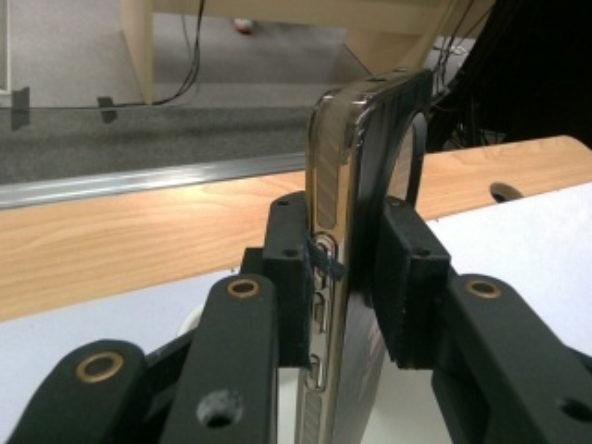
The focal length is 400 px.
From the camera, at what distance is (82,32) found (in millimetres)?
1704

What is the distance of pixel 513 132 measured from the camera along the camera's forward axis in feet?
4.751

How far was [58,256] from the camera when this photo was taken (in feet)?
0.912

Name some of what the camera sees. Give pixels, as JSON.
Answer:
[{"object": "case", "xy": [357, 213]}]

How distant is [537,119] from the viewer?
134.1 centimetres

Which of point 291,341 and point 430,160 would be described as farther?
point 430,160

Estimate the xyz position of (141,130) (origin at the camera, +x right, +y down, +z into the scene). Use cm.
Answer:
(-53.8, -31.9, 139.6)

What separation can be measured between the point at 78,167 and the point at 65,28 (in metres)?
0.859

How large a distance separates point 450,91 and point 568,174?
1109 millimetres

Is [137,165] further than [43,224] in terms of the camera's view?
Yes

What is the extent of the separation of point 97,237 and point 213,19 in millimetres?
2080

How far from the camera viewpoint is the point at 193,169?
51.58 inches

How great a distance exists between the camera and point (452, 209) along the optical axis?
0.429 metres

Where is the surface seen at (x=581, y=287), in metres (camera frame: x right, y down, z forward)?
(0.263, 0.060, 0.366)

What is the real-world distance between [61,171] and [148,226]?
1.070 metres

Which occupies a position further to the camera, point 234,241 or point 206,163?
point 206,163

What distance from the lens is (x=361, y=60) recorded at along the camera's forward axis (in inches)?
86.07

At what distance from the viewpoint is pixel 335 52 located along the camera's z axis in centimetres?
216.7
